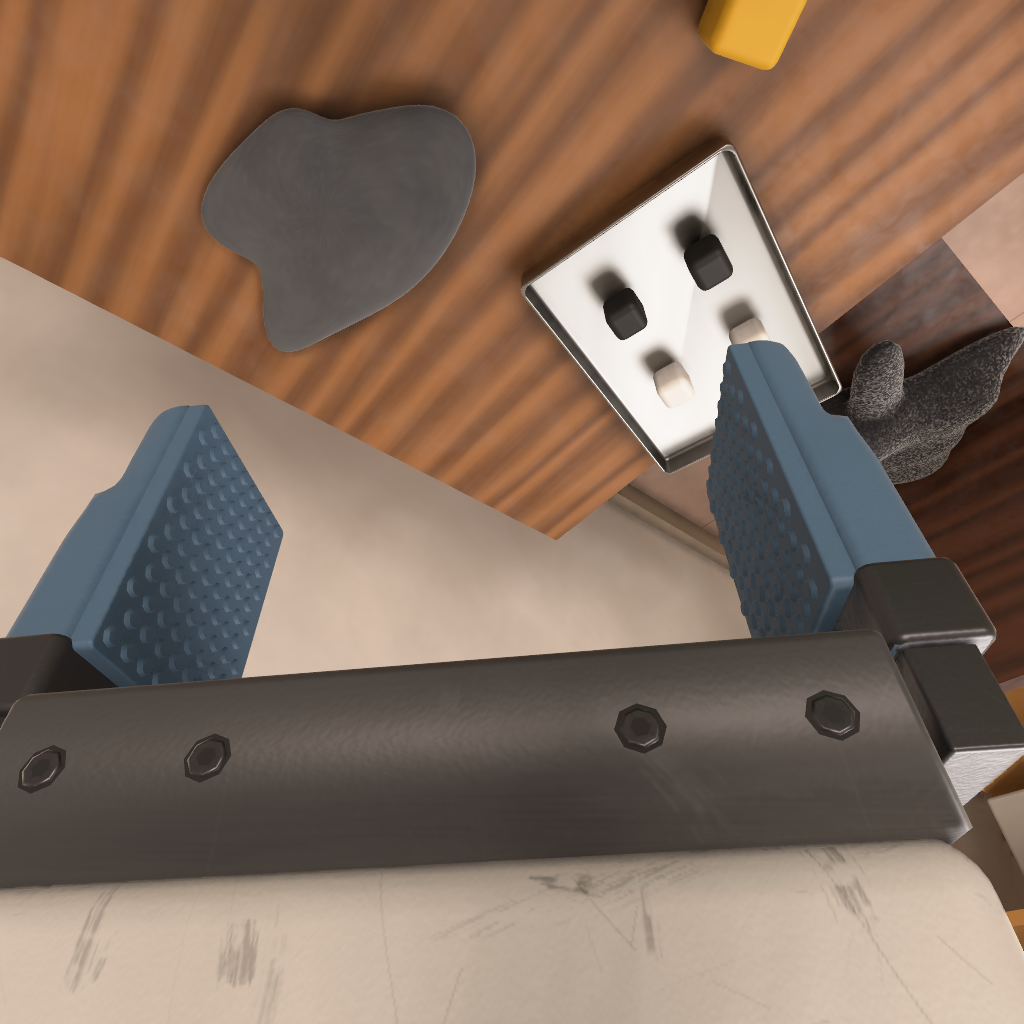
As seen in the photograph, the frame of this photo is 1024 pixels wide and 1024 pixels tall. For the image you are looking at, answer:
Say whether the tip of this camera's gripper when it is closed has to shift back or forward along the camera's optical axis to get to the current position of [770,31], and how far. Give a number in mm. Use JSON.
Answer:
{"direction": "forward", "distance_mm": 324}

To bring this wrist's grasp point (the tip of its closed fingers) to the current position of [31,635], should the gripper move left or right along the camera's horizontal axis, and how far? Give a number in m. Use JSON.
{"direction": "left", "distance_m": 0.056}

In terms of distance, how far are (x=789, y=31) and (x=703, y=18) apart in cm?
6.6

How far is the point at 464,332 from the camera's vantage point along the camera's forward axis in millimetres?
692

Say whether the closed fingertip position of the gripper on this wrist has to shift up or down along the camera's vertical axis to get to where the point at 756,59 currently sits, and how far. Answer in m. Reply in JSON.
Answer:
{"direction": "up", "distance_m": 0.316}

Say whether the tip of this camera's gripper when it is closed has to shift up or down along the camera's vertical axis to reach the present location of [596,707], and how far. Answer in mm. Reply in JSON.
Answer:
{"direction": "down", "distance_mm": 32}

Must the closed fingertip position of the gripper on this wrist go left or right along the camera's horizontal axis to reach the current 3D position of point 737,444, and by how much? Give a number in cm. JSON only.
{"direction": "right", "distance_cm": 4.6}

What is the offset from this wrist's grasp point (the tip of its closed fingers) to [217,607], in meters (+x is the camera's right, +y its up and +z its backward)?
(-0.046, -0.030, 0.014)

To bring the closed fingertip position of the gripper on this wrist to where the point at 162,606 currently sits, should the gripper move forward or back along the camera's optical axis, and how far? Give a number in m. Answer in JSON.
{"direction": "back", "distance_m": 0.029}

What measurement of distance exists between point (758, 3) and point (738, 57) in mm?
32

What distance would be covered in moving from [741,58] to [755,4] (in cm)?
3.2

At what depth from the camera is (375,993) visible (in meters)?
0.049

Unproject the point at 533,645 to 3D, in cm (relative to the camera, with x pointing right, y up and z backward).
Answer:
(4.7, -28.9, -139.2)

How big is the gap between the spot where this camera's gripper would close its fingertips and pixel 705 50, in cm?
54.1

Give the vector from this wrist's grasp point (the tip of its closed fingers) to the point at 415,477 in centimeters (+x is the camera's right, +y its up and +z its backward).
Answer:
(-21.1, 6.5, -132.4)

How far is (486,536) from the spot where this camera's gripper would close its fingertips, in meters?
1.369

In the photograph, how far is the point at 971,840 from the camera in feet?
7.368

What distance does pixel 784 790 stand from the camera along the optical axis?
5.6 centimetres

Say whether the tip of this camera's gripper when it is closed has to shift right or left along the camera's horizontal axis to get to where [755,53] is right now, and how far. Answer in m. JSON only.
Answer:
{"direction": "right", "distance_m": 0.183}

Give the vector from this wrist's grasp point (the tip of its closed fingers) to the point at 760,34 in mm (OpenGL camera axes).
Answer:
(183, 326, -326)
